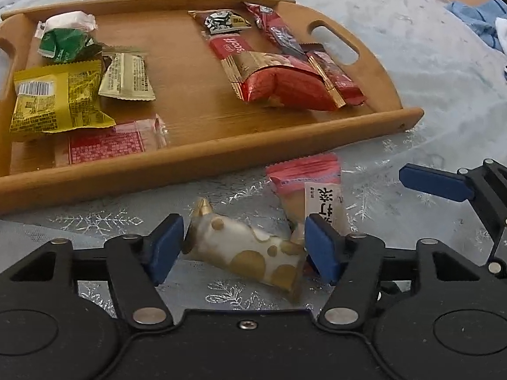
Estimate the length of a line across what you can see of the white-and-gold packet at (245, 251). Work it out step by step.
Real size ≈ 2.5 cm
Edge pixels: (237, 275), (255, 227)
Size in pixels = √((255 - 237)² + (275 - 227)²) = 51 px
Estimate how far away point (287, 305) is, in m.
0.150
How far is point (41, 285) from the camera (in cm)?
6.1
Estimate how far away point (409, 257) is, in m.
0.088
